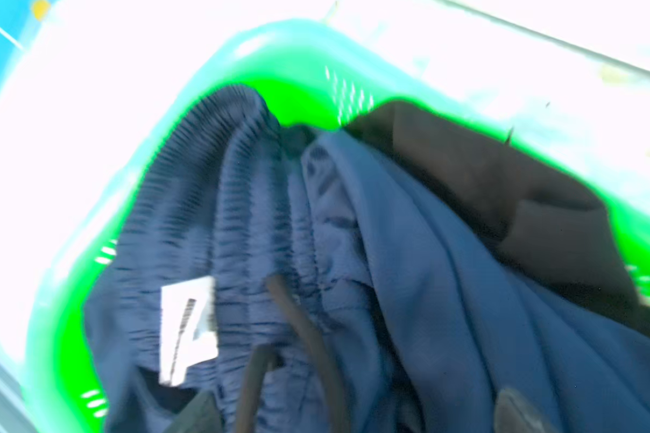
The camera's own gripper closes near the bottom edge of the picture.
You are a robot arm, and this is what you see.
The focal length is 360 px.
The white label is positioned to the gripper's left.
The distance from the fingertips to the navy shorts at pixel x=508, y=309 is 6.4 centimeters.
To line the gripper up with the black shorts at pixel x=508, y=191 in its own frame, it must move 2.3 centimeters up.
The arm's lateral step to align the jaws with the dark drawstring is 0.6 centimeters to the left.
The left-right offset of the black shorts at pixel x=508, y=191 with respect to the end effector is 6.9 centimeters to the right.
